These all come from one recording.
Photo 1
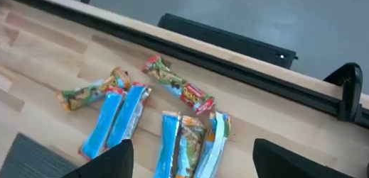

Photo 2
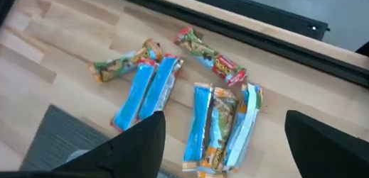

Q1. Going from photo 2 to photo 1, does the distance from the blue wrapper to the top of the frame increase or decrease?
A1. increase

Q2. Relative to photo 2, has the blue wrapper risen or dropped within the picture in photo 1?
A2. dropped

